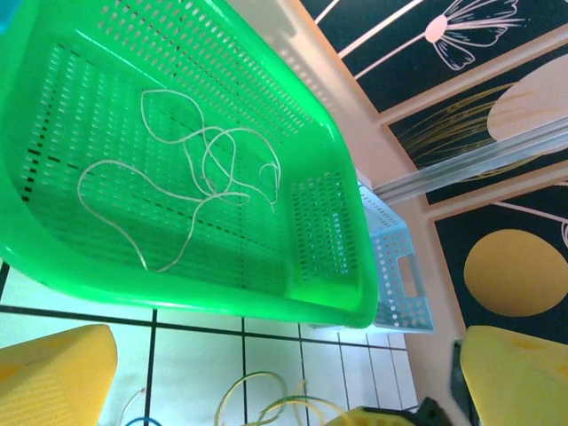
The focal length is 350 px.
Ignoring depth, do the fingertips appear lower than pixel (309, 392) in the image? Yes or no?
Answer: no
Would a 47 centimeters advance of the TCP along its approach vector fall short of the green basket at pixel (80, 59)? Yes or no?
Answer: no
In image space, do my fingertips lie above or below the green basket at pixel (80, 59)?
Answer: below
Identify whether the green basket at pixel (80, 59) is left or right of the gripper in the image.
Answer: left
